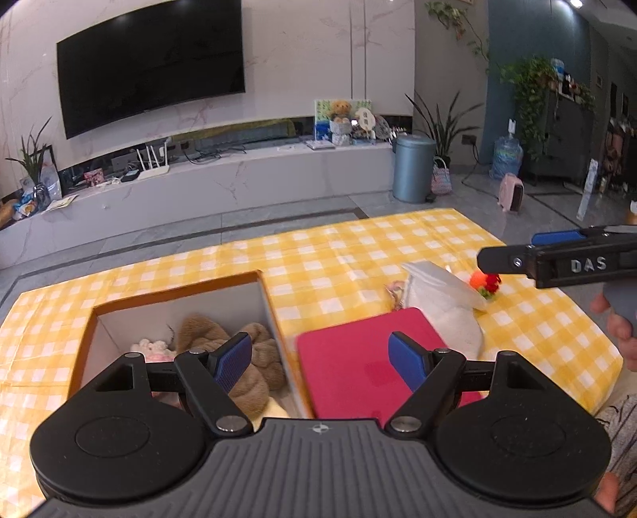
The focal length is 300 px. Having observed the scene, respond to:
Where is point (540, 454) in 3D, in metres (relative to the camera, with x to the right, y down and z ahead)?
(0.049, 0.041, 0.041)

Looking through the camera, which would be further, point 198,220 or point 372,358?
point 198,220

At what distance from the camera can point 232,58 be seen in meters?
1.341

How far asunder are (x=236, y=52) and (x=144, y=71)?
0.556m

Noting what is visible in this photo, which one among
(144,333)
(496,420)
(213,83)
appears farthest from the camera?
(213,83)

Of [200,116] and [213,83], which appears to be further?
[200,116]

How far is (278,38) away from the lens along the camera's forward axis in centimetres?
141.4

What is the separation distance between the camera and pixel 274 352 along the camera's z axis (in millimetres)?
310

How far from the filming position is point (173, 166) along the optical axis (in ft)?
5.213

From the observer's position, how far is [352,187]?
1.852 metres

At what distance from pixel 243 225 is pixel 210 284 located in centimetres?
132.0

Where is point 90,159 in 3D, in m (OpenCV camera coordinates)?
(-1.549, -0.725, 1.458)

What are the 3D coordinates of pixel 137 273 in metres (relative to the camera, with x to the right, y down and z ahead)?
(-0.366, 0.014, 0.517)

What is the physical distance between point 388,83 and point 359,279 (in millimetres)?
1861

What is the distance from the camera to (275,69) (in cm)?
153.2

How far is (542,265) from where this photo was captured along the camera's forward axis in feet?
0.405

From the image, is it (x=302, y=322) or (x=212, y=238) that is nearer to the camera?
(x=302, y=322)

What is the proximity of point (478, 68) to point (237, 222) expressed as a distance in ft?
7.480

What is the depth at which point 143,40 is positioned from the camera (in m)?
1.099

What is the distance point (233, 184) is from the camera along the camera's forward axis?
1.642m

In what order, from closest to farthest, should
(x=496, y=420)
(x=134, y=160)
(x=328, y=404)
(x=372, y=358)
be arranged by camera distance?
1. (x=496, y=420)
2. (x=328, y=404)
3. (x=372, y=358)
4. (x=134, y=160)

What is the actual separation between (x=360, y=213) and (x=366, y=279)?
1220mm

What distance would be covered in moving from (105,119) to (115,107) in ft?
0.331
